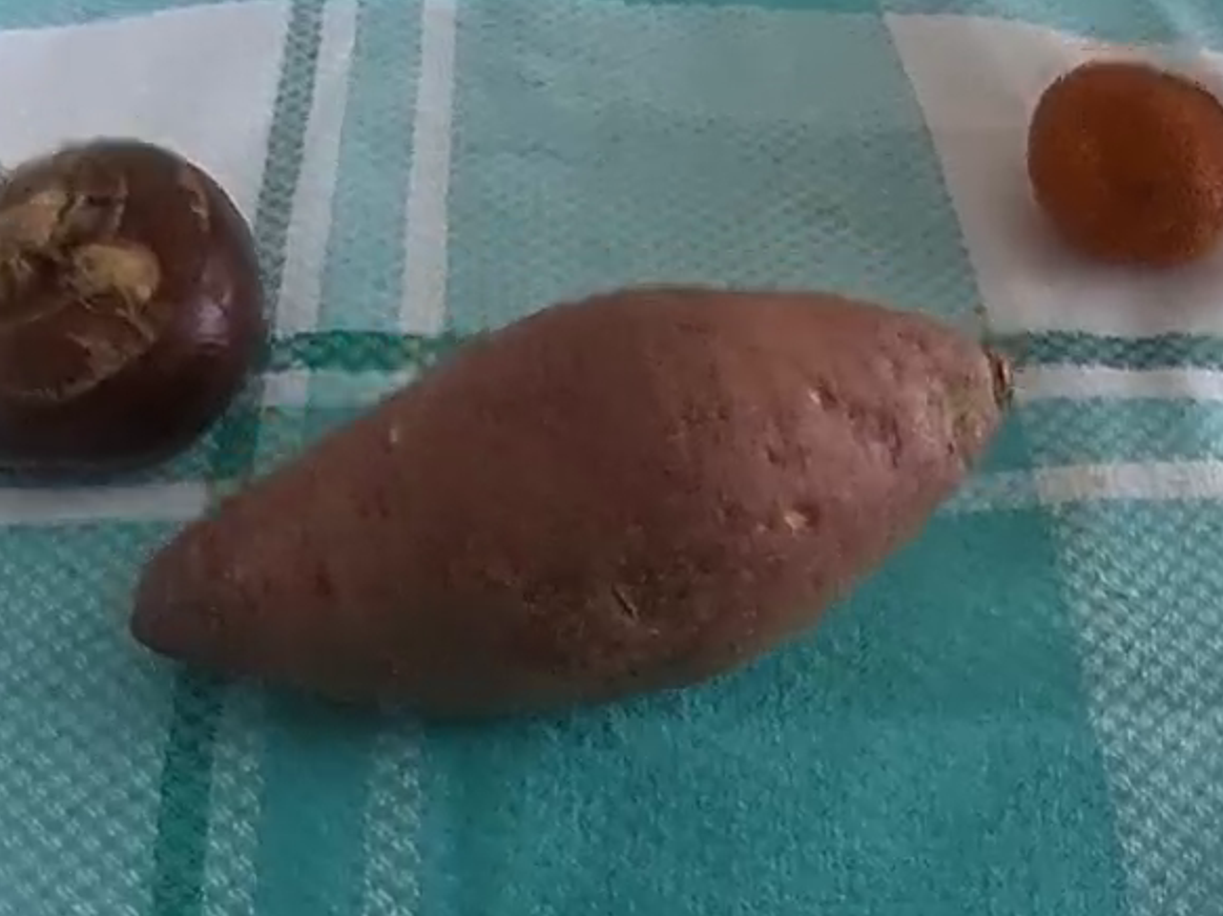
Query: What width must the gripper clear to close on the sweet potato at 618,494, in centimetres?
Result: 3.6
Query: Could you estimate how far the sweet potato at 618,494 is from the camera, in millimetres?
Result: 113
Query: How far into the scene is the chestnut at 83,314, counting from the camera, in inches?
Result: 5.3
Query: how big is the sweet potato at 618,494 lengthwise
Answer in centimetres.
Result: 8.8
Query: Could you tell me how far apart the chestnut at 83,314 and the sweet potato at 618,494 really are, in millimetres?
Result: 66
